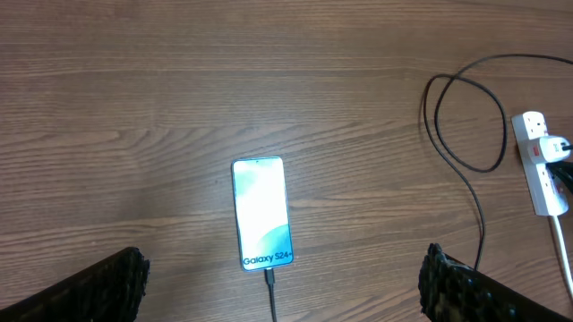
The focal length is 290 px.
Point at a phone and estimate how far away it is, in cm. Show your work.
Position in the image: (261, 204)
Edge pixels: (256, 158), (268, 268)
Size in the image = √((268 − 256)² + (268 − 158)²) = 111 px
Physical size ≈ 15.8 cm
Depth = focal length × physical size / size in the image = 290 × 15.8 / 111 = 41.3 cm
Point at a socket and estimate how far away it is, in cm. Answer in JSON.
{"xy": [530, 126], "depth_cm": 57.1}
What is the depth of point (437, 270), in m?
0.090
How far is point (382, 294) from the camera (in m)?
0.459
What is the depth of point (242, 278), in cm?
40.8
